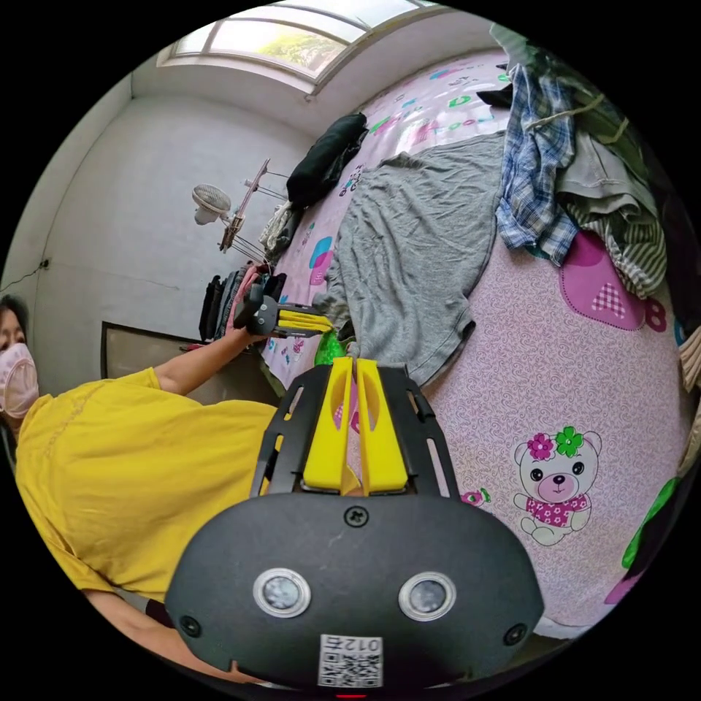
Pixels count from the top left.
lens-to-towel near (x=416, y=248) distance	0.345 m
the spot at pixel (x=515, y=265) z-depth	0.210 m
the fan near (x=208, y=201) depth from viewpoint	0.693 m
